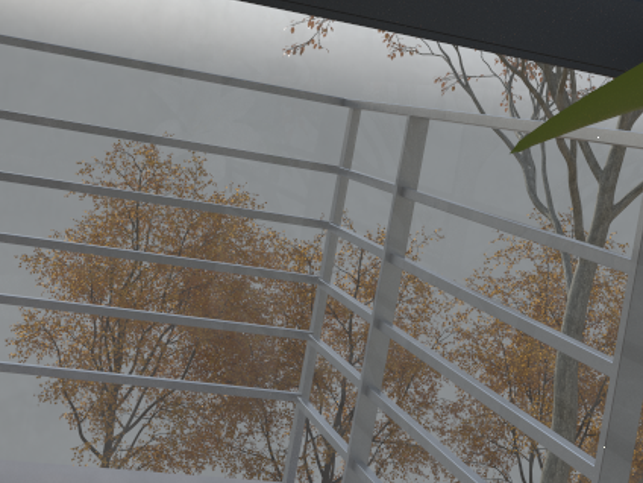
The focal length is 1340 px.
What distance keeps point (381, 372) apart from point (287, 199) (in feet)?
10.8

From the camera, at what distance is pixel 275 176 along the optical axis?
3848 millimetres

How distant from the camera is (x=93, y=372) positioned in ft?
23.2

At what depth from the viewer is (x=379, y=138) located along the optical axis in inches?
150

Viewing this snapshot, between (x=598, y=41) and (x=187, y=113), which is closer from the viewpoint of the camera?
(x=598, y=41)

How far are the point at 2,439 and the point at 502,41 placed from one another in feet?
8.15

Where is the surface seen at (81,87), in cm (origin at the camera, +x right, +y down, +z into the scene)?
(-64, -42, 370)

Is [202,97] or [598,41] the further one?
[202,97]

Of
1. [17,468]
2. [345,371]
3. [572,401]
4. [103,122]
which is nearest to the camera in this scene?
[103,122]

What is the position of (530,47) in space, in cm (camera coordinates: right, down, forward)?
(21, -20, 137)

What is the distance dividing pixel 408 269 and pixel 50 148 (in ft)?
11.8

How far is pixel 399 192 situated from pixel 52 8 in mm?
3673

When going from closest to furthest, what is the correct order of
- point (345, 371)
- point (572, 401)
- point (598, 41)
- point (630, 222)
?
point (598, 41), point (630, 222), point (345, 371), point (572, 401)

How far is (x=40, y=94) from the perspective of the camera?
3616 mm

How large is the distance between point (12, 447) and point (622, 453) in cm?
383

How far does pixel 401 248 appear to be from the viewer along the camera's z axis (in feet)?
23.4

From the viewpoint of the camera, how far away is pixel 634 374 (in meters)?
6.34

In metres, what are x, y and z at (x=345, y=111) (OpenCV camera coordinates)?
(0.07, -0.37, 3.86)

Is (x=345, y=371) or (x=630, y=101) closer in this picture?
(x=630, y=101)

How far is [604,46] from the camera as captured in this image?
54.5 inches

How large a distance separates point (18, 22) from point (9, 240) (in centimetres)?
349

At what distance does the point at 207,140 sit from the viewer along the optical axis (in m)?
3.83

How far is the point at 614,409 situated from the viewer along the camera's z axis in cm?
630
